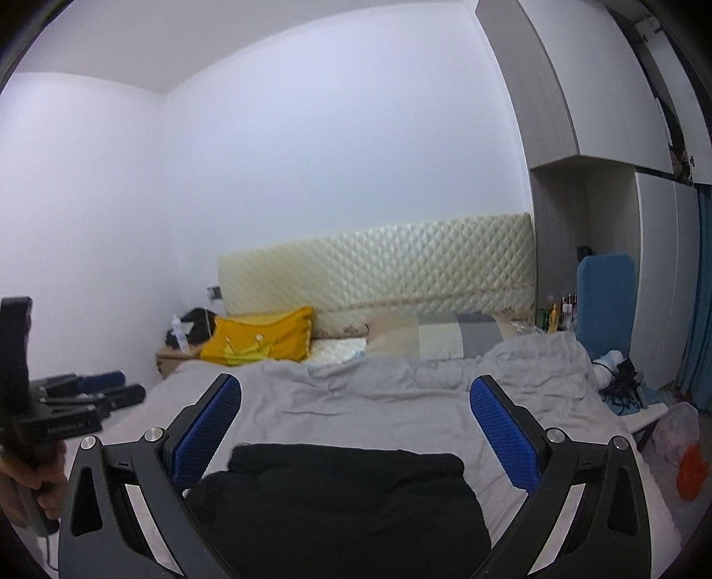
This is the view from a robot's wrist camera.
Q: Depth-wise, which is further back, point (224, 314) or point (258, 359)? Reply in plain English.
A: Point (224, 314), by depth.
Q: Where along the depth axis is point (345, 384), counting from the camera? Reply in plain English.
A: Close to 90.2 centimeters.
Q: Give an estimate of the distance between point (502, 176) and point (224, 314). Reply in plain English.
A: 189.6 centimeters
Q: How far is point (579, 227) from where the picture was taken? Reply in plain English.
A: Maybe 105.6 centimeters.
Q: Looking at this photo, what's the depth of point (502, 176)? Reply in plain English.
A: I'd say 115.9 centimeters.
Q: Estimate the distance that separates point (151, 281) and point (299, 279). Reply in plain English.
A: I get 106.9 centimeters.
